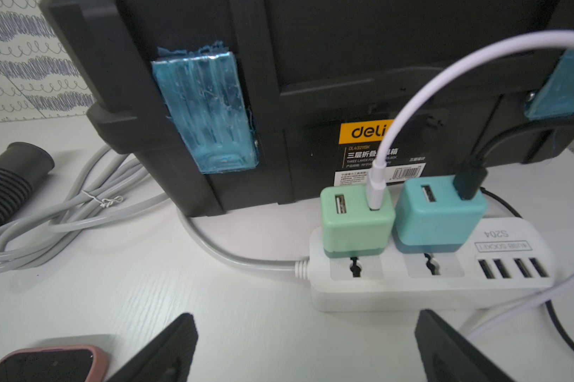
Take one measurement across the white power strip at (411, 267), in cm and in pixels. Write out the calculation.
Real size ≈ 16.3 cm
Edge pixels: (308, 273), (553, 259)
Apparent size = √((553 − 308)² + (273 − 259)²) = 245 px
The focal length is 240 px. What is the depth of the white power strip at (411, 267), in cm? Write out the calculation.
Depth = focal length × real size / apparent size = 240 × 16.3 / 245 = 16.0 cm
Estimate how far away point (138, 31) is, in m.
0.126
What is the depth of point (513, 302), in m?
0.162
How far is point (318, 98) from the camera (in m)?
0.156
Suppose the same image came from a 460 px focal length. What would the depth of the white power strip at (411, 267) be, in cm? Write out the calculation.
Depth = focal length × real size / apparent size = 460 × 16.3 / 245 = 30.6 cm
